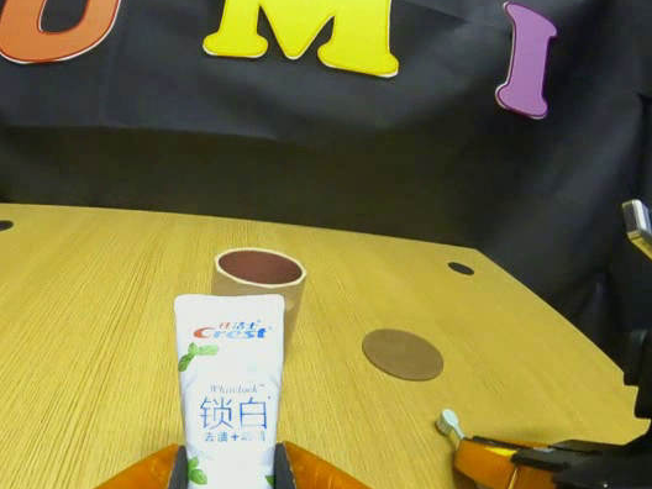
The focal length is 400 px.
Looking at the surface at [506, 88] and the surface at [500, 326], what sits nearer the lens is the surface at [500, 326].
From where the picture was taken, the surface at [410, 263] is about 639 millimetres away.
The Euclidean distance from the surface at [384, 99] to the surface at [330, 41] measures 148 millimetres.
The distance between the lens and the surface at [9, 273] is 341 millimetres.
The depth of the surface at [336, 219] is 726 millimetres.
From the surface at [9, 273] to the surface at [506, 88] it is 897 millimetres.
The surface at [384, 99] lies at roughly 659 millimetres from the camera.
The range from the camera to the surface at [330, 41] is 607 millimetres.
